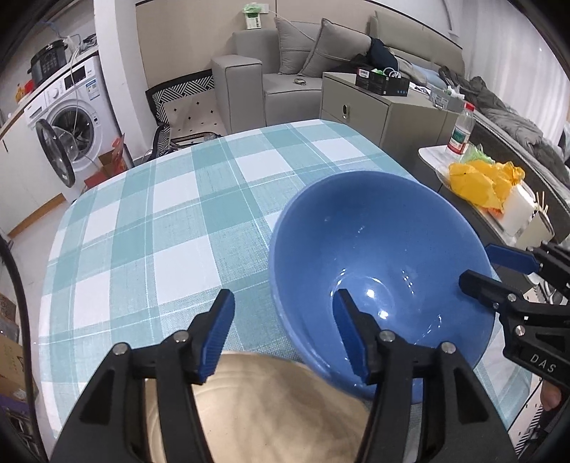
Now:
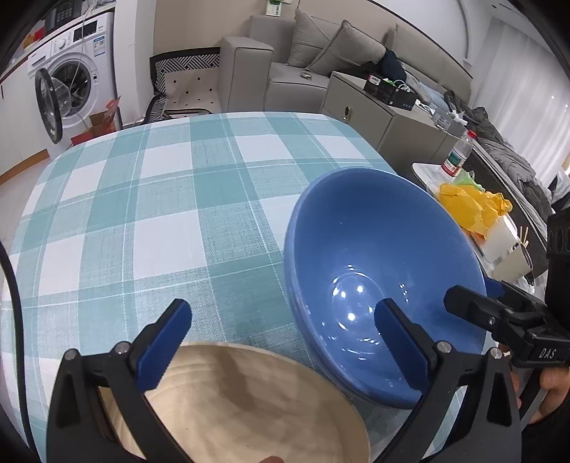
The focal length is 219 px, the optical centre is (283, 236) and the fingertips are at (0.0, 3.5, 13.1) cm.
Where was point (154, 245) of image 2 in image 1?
[172, 272]
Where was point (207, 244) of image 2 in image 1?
[220, 265]
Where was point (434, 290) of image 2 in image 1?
[444, 277]
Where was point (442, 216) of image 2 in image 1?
[436, 203]
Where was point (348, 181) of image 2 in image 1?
[333, 185]
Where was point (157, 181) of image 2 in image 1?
[169, 213]
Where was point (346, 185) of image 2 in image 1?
[331, 190]
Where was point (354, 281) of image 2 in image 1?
[356, 281]
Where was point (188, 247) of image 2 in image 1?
[202, 270]
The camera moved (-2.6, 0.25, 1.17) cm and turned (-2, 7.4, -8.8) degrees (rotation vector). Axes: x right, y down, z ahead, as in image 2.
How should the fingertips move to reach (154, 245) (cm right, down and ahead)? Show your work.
Same point in image 1: (172, 272)
Lens distortion: too large to triangulate
Depth by eye ≈ 19.5 cm
Right of the camera ≈ -13.2 cm
Down from the camera ≈ 0.9 cm
From the fingertips = (right, down, depth) - fingertips = (-13.2, 0.9, 19.5) - (0.0, 3.5, 13.1) = (-13.2, -2.6, 6.4) cm
Between the fingers? no
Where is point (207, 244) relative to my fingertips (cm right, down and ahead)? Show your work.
Same point in image 1: (220, 265)
Lens distortion: small
With the camera's turn undone = (220, 265) rotated by (2, -7.4, 8.8) degrees = (185, 246)
Parallax in x = 185 - 207 = -22 px
Pixels from centre = 185 - 283 = -98 px
Depth = (focal length * move right - pixels from centre * move ahead) / parallax = (219 * (-2.6) - (-98) * 1.17) / (-22) = (-569.4 - (-114.66)) / (-22) = -454.74 / (-22) = 20.7 cm
Right of the camera ≈ -7.4 cm
Down from the camera ≈ 0.8 cm
From the fingertips = (right, down, depth) - fingertips = (-7.4, 0.8, 20.7) - (0.0, 3.5, 13.1) = (-7.4, -2.7, 7.6) cm
Between the fingers? no
